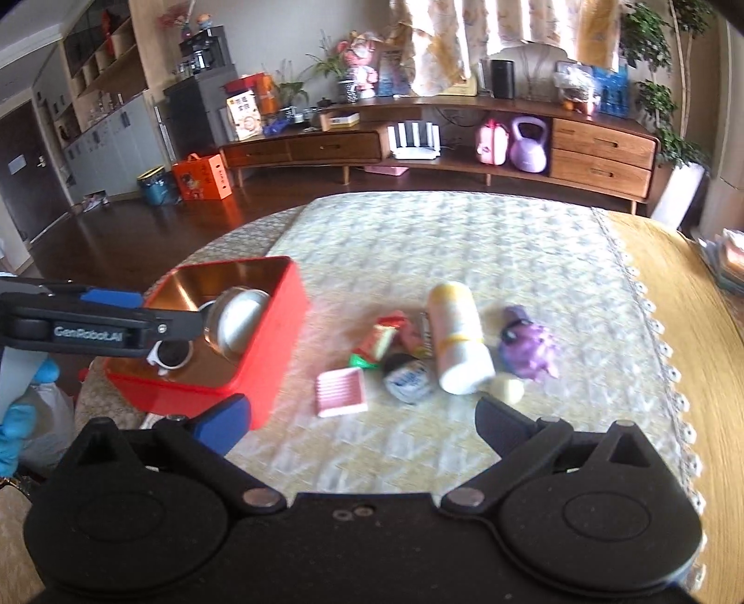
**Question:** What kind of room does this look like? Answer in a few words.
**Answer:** A living room

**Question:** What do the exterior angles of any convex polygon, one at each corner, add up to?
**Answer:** 360 degrees

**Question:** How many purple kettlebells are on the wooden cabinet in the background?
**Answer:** There is one purple kettlebell.

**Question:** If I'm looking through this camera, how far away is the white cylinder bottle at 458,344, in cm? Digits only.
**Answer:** 27.1

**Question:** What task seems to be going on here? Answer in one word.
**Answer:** Sorting

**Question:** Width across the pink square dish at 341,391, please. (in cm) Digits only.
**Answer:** 4.5

